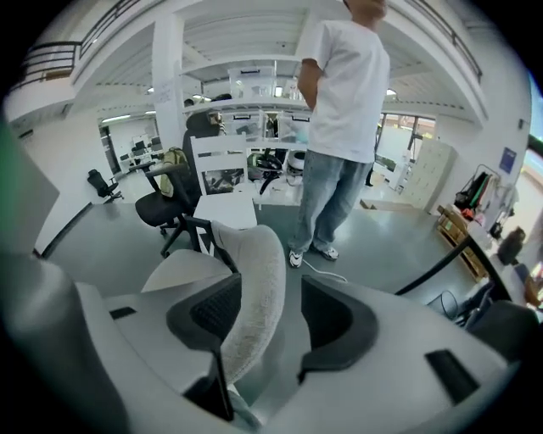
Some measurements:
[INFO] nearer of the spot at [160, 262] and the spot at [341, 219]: spot at [341, 219]
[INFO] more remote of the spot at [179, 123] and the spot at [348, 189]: spot at [179, 123]
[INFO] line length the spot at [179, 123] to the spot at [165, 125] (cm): 14.8
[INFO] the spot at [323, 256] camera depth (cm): 101.2
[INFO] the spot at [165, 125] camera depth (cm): 92.8
